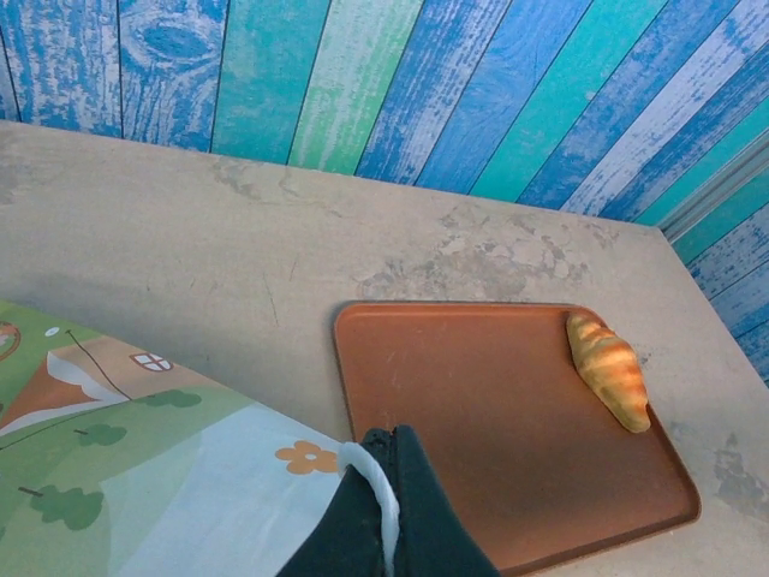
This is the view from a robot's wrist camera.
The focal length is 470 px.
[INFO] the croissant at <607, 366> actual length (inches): 5
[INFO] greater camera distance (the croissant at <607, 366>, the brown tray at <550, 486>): croissant
